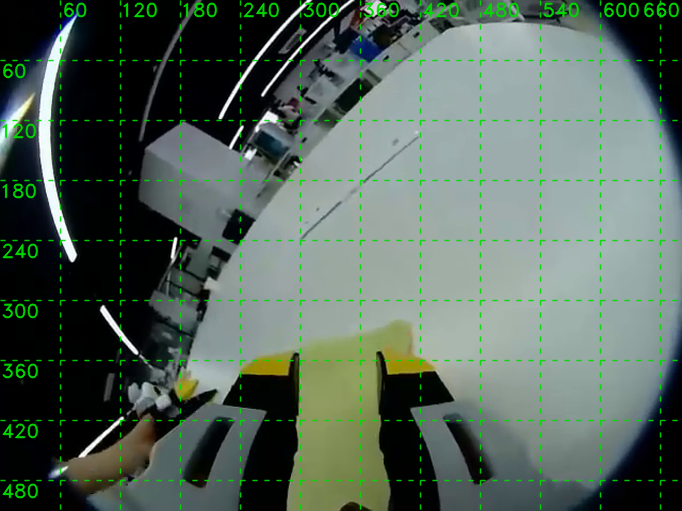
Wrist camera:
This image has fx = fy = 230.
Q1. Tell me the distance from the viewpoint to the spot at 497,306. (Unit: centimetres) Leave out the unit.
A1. 12

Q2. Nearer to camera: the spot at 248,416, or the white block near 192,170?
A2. spot at 248,416

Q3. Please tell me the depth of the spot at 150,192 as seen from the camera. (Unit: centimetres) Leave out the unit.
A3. 243

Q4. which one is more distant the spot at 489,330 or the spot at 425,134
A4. spot at 425,134

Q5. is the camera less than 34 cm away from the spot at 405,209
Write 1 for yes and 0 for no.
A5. 1

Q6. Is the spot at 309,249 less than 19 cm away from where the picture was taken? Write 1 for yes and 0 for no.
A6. 0

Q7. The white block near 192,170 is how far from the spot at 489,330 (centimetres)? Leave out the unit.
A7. 323

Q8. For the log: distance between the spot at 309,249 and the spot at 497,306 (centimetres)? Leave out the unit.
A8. 32

